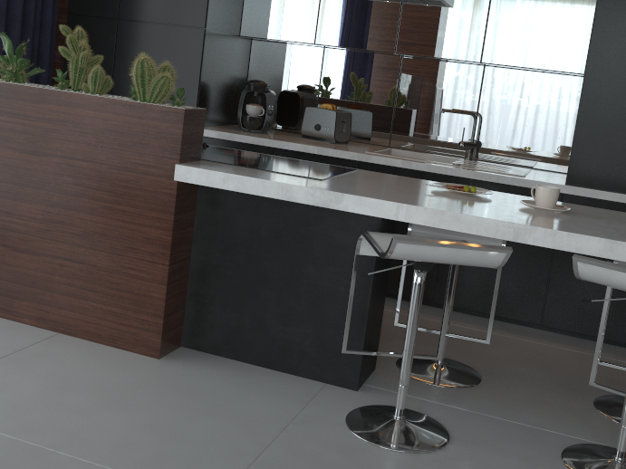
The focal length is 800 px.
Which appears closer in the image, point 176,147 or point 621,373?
point 176,147

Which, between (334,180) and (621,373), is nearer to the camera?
(334,180)

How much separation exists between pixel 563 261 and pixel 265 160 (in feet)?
5.46

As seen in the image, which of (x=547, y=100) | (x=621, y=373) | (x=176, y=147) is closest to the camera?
(x=176, y=147)

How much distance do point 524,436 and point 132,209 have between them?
1637mm

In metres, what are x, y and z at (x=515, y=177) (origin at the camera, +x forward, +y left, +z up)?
(4.01, -1.01, 0.28)

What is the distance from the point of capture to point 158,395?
277 cm

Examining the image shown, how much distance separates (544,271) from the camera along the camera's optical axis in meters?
4.07

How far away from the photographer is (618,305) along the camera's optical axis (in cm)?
398

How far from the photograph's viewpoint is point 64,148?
308 cm

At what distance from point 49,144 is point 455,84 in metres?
2.54

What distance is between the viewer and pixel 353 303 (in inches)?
118

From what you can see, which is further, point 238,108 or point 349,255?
point 238,108

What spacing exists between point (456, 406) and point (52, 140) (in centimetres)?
185

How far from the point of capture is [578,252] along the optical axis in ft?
8.22

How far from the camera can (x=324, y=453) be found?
2.52 m

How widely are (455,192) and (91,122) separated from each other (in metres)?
1.43

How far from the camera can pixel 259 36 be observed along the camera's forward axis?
486 cm

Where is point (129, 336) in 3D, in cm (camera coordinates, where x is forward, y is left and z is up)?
(311, 71, -39)

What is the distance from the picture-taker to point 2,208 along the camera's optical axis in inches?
127

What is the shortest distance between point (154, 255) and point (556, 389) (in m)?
1.71

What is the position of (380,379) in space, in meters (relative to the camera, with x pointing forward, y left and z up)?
(3.18, -0.27, -0.57)

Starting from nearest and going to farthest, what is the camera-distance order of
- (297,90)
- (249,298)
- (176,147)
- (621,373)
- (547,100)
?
(176,147), (249,298), (621,373), (547,100), (297,90)
